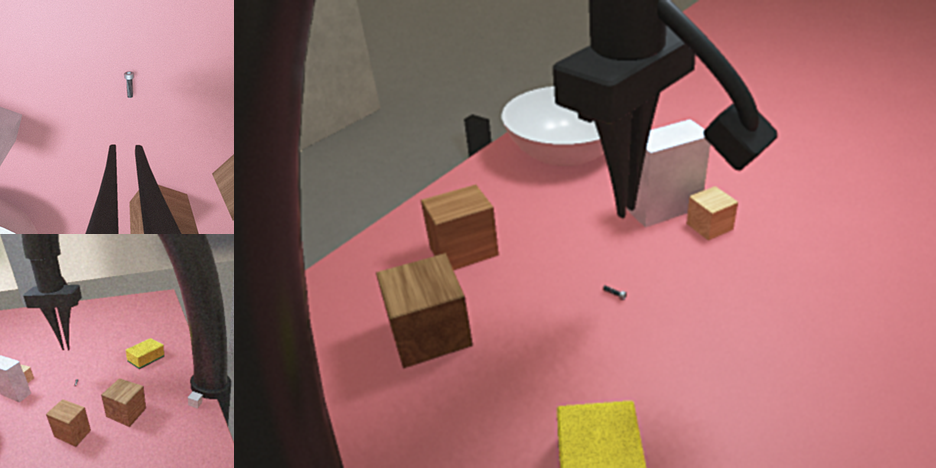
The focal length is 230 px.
1. How far do you reckon the bolt @ column 129, row 83 is from the block @ column 175, row 206 (millimeters)?
166
2. Depth comparison between the block @ column 175, row 206 and the bolt @ column 129, row 83: which is farther?
block
3. Is point column 132, row 96 or is point column 62, row 156 the farther one from the camera?
point column 62, row 156
4. Give me the depth of point column 132, row 14. (in millimeters)
183
5. Tell me how far into the scene point column 61, row 233 sits, measured from the camera. (in millimeters)
364
6. Depth of point column 38, row 142 from the viewer (millimeters)?
259
